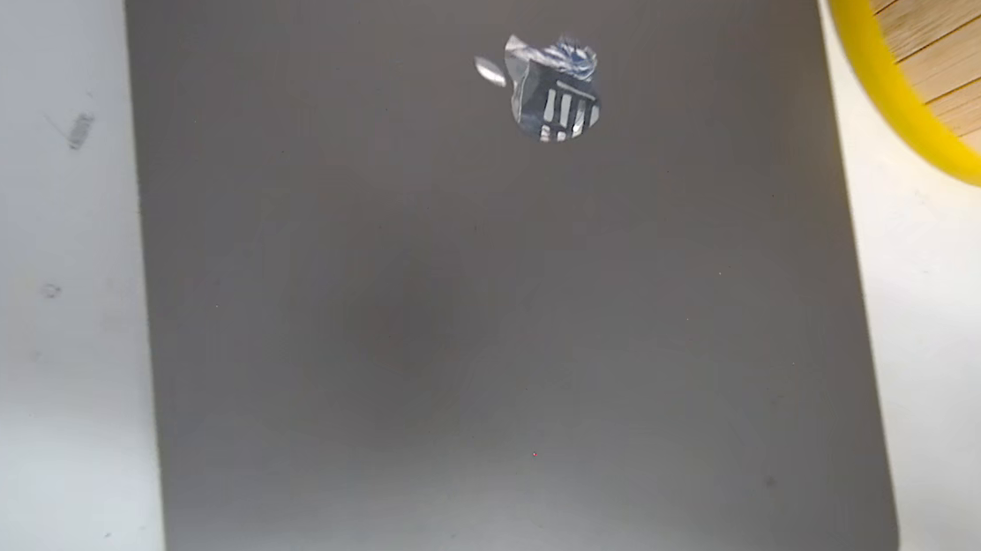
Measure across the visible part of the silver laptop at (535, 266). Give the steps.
Physical size ≈ 20.8 cm
Edges: (149, 295), (852, 243)
Apparent size = √((852 - 149)² + (295 - 243)²) = 705 px
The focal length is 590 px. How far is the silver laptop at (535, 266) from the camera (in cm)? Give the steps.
Distance from the camera = focal length × physical size / apparent size = 590 × 20.8 / 705 = 17.4 cm
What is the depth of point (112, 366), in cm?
14.3
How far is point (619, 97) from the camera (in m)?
0.18
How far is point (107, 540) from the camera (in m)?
0.14
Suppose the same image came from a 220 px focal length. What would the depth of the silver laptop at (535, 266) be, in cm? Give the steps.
Distance from the camera = focal length × physical size / apparent size = 220 × 20.8 / 705 = 6.5 cm
